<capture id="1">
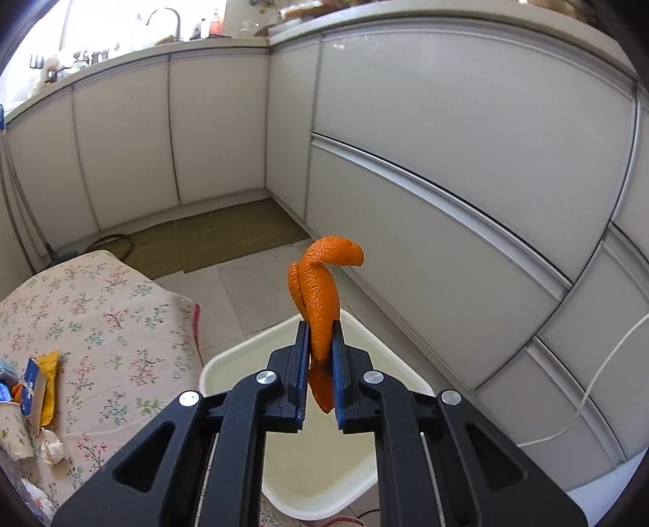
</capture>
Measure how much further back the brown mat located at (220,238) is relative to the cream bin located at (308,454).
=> approx. 57.3 centimetres
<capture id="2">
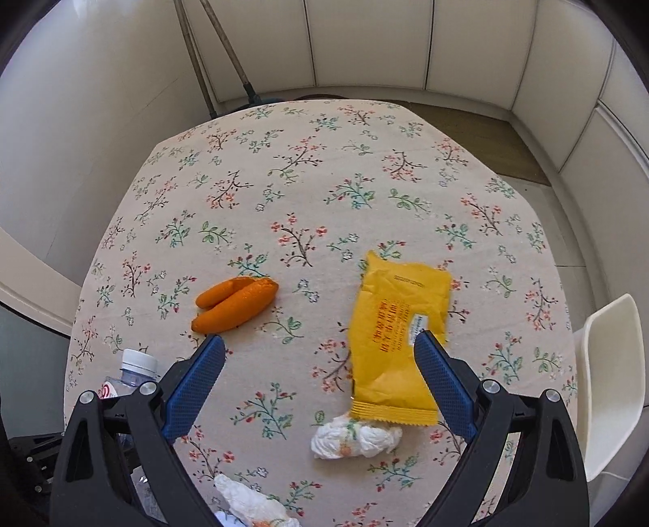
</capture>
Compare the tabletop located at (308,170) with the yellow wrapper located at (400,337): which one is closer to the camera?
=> the yellow wrapper
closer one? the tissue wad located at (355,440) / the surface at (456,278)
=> the tissue wad located at (355,440)
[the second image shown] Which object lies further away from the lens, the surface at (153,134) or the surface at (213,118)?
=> the surface at (213,118)
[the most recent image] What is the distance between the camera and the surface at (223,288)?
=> approx. 19.4 centimetres
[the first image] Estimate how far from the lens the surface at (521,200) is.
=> approx. 26.4 centimetres
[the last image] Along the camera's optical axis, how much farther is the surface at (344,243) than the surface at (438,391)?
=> approx. 14.2 centimetres
